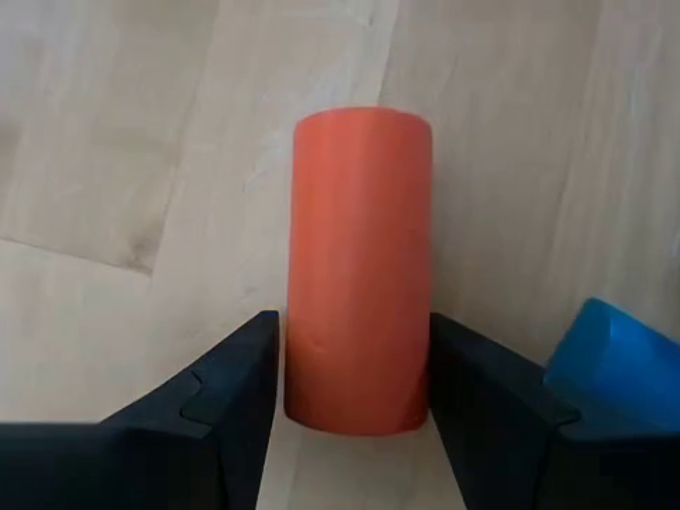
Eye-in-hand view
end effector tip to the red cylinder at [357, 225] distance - 4cm.
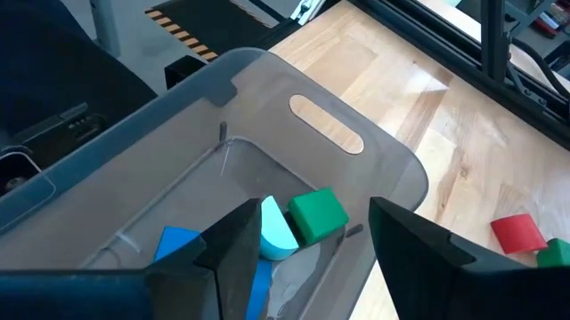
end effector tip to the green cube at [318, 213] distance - 9cm.
